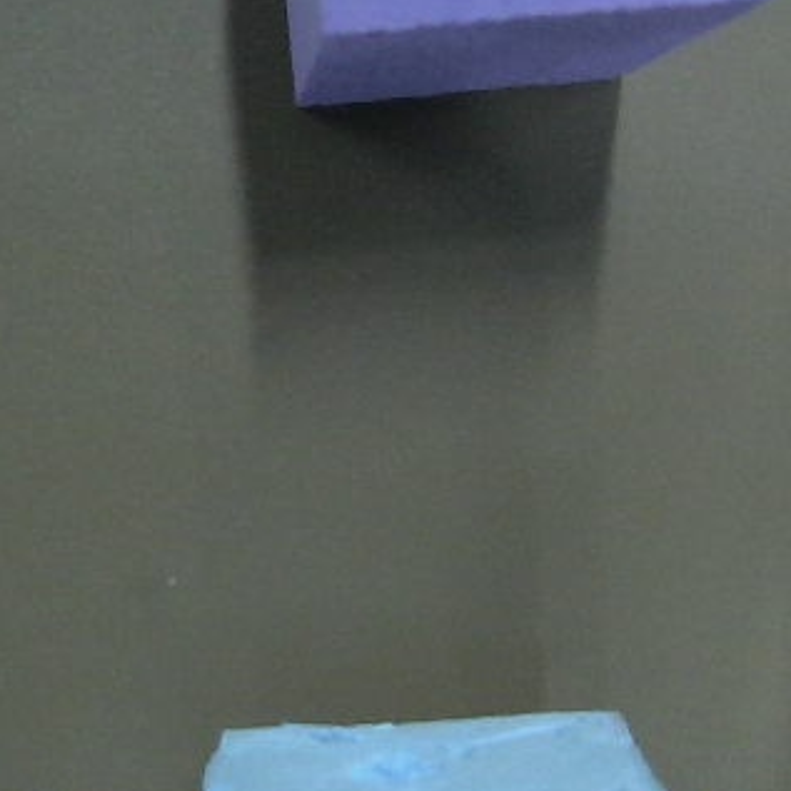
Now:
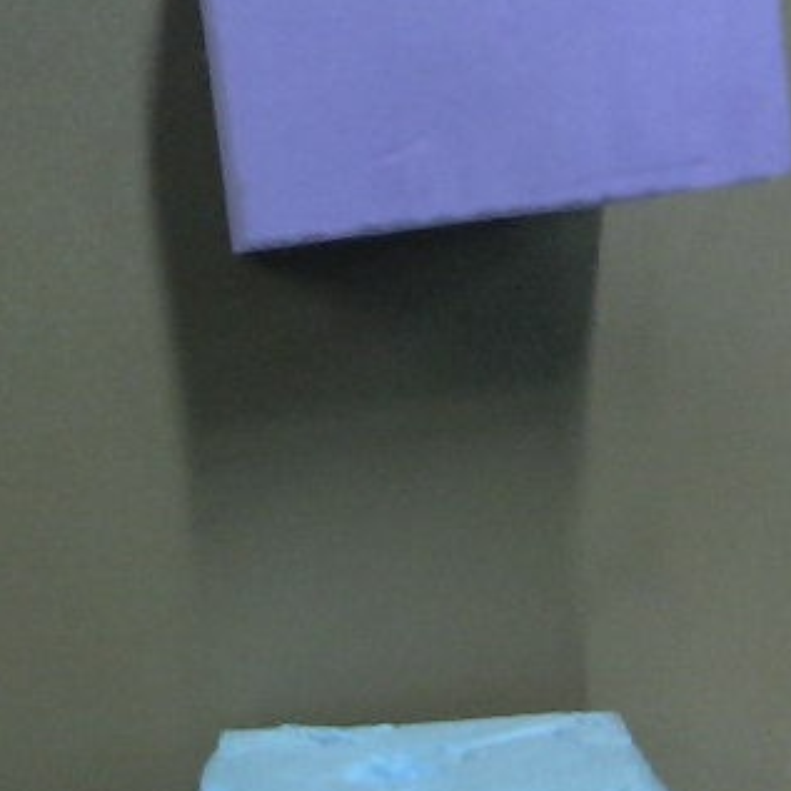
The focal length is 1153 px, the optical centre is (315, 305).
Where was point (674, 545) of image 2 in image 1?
[679, 382]
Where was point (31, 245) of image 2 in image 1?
[122, 95]
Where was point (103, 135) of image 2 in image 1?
[187, 2]
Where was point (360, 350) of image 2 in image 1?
[405, 198]
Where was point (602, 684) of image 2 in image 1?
[611, 503]
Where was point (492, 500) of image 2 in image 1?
[518, 335]
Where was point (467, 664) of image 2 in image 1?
[492, 480]
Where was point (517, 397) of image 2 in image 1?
[542, 245]
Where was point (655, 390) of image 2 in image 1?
[664, 243]
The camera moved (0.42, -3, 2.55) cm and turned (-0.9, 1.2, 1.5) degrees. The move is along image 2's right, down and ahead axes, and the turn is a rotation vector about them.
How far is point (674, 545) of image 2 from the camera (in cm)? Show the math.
In image 1: (679, 382)
Lens distortion: small
Corrected for the turn = (679, 382) rotated by (0.9, -1.2, -1.5) degrees = (654, 354)
Parallax in y = 354 - 545 = -191 px
Pixels from centre = 354 - 305 = 49 px
Depth = (focal length * move down - pixels from centre * move ahead) / parallax = (1153 * (-3) - 49 * 2.55) / (-191) = (-3459 - 124.95) / (-191) = -3583.95 / (-191) = 18.8 cm
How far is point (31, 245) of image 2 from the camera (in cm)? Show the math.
In image 1: (122, 95)
Lens distortion: small
Corrected for the turn = (122, 95) rotated by (0.9, -1.2, -1.5) degrees = (91, 81)
Parallax in y = 81 - 245 = -164 px
Pixels from centre = 81 - 305 = -224 px
Depth = (focal length * move down - pixels from centre * move ahead) / parallax = (1153 * (-3) - (-224) * 2.55) / (-164) = (-3459 - (-571.2)) / (-164) = -2887.8 / (-164) = 17.6 cm
